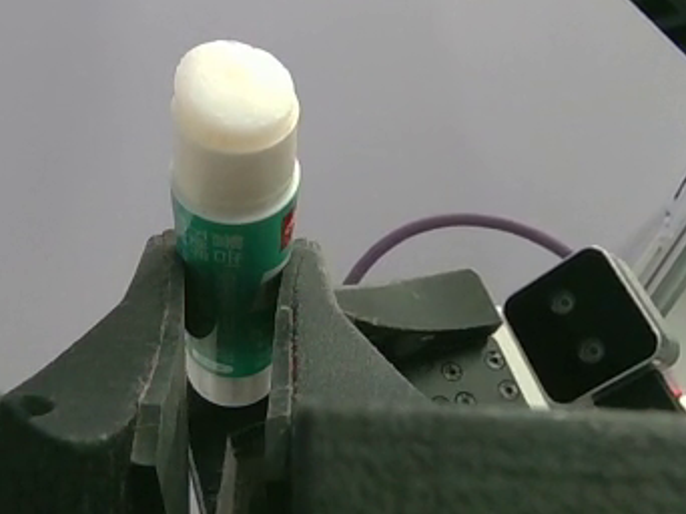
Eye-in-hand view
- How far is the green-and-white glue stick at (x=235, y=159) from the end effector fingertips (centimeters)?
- 4.5 cm.
